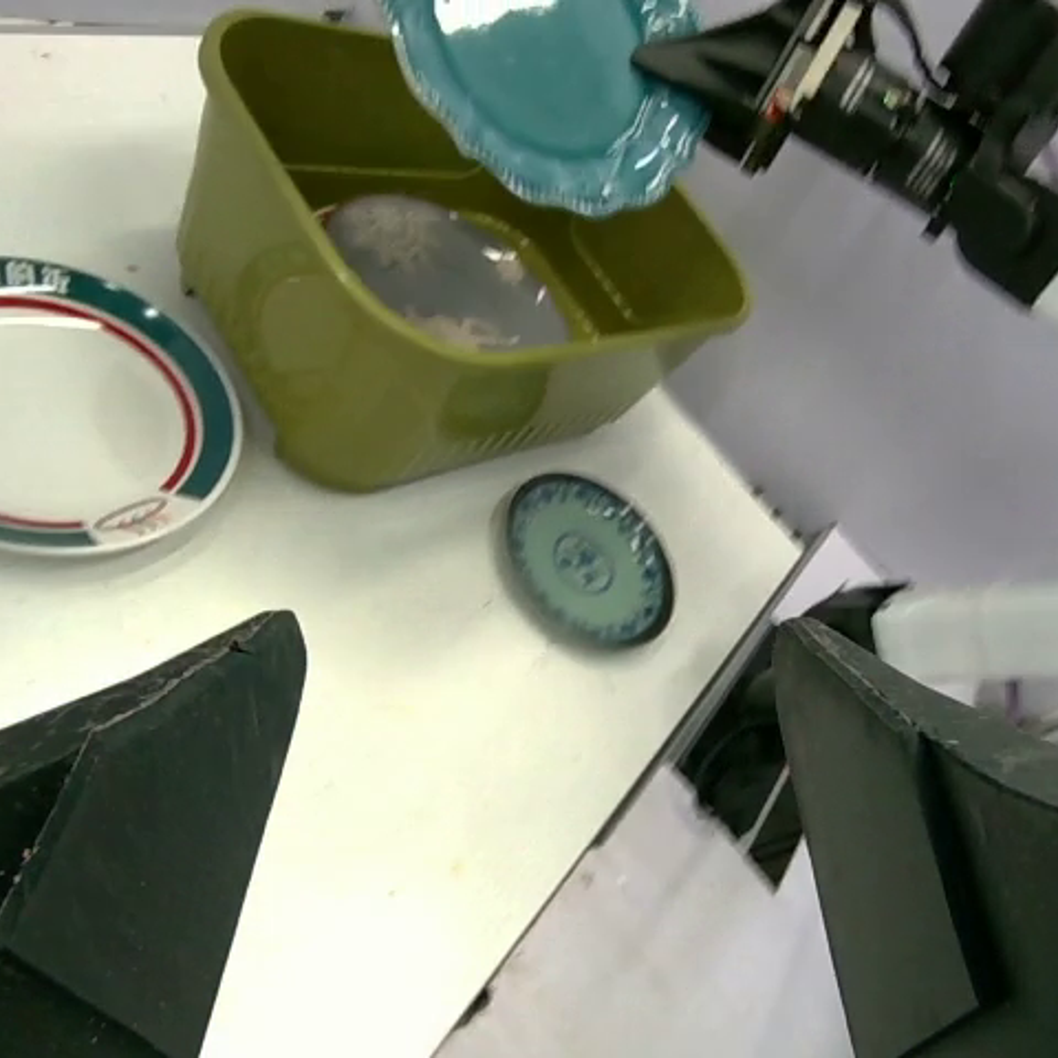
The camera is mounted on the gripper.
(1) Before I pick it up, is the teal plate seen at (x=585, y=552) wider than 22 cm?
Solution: No
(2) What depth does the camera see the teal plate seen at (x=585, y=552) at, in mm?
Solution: 666 mm
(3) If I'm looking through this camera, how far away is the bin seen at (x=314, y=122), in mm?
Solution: 600 mm
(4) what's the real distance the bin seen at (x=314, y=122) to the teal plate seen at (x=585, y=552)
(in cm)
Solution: 36.3 cm
